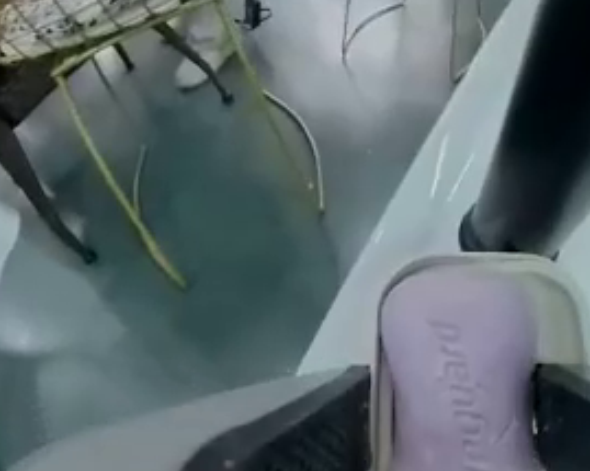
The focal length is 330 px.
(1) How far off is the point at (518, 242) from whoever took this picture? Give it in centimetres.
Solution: 10.1 cm
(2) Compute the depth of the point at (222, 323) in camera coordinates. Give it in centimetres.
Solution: 68.0 cm
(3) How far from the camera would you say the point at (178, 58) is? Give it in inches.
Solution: 45.2 in
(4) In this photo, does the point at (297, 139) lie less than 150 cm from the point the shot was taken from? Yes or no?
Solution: Yes
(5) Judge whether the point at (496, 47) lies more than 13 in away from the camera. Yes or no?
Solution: No
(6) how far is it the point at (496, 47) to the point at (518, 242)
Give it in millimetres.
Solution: 172 mm
